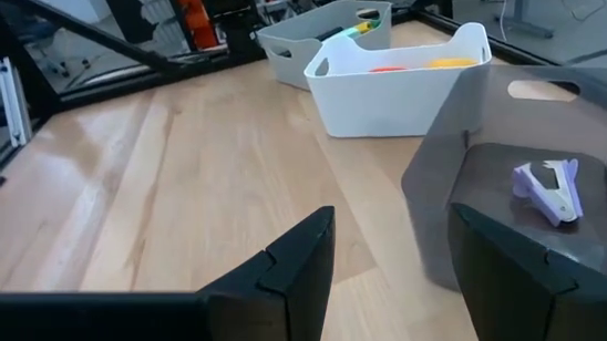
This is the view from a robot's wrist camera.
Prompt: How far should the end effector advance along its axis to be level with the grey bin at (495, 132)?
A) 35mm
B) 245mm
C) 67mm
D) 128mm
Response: B) 245mm

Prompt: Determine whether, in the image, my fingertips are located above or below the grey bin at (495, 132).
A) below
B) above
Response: A) below

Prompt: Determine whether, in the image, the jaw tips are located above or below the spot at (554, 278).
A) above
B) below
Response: A) above

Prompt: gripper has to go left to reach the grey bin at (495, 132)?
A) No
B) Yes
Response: A) No

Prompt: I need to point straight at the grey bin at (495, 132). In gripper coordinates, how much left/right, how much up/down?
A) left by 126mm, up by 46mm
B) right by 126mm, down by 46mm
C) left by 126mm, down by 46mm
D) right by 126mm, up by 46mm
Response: B) right by 126mm, down by 46mm

